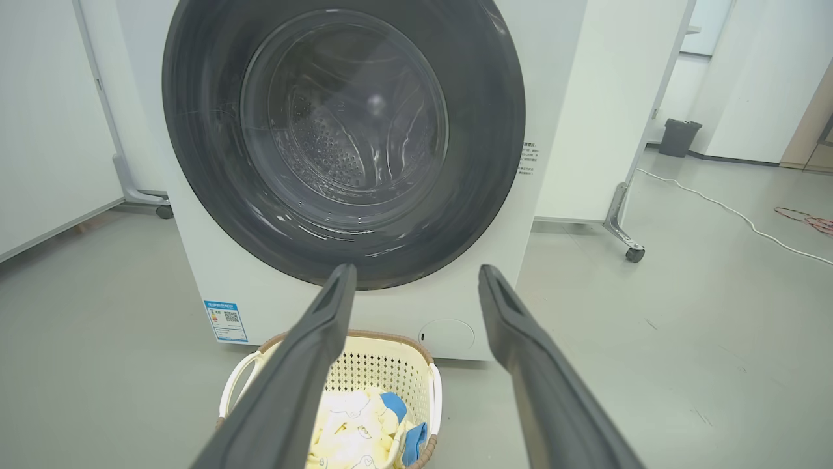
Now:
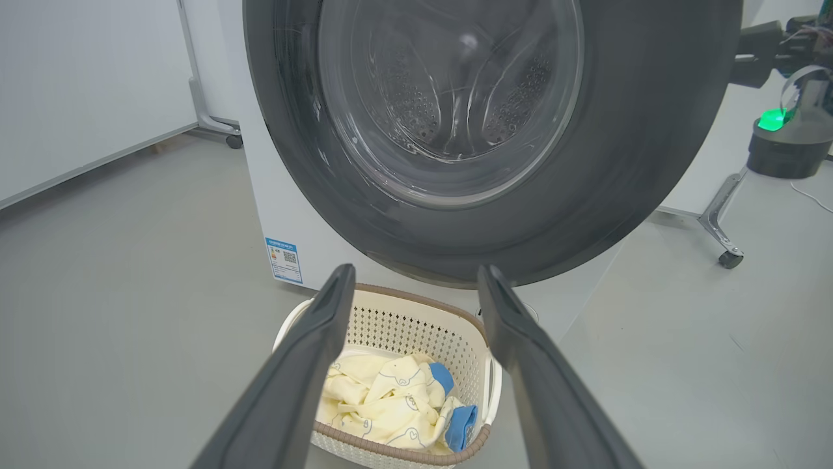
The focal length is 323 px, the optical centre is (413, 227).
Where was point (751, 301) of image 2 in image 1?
[658, 288]
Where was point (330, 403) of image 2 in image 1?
hidden
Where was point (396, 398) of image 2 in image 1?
[348, 431]
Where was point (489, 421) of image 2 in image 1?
[435, 431]
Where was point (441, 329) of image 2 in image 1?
[387, 359]
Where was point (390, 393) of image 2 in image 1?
[342, 427]
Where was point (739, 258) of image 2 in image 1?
[641, 252]
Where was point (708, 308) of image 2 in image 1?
[623, 300]
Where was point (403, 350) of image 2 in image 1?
[350, 387]
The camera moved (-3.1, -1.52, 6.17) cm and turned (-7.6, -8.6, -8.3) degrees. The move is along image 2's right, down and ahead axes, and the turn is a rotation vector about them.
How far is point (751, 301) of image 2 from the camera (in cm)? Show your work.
Same point in image 1: (658, 288)
Lens distortion: too large to triangulate
Depth ≈ 79.5 cm
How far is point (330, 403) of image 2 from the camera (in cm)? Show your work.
Same point in image 1: hidden, so can't triangulate
Depth ≈ 44.6 cm
